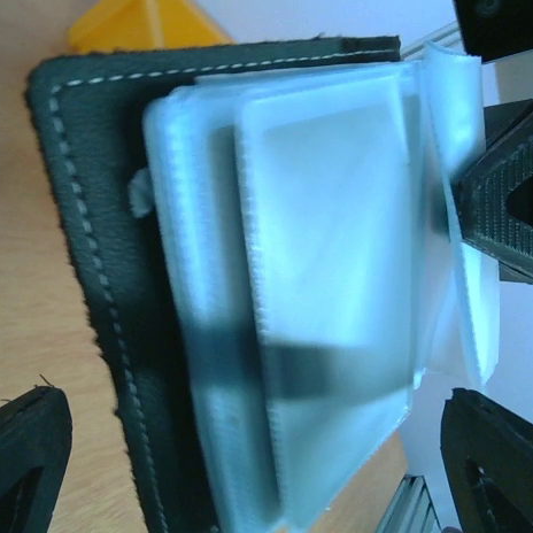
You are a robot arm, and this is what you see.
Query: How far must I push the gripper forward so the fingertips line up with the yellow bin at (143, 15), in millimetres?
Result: 265 mm.
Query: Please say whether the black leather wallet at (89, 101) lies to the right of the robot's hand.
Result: No.
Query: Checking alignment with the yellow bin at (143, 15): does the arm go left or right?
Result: Left.
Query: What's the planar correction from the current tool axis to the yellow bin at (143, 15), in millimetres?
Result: Left by 78 mm; up by 85 mm.
